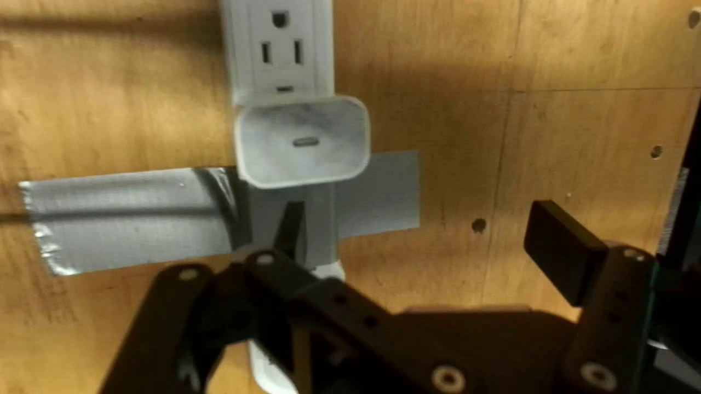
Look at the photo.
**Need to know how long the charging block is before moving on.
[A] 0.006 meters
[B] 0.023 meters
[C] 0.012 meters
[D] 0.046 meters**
[D]

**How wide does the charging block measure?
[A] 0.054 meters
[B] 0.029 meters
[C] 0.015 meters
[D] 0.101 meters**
[B]

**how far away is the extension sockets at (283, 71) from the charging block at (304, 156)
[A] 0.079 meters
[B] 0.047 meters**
[B]

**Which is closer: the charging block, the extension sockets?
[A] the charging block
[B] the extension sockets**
[A]

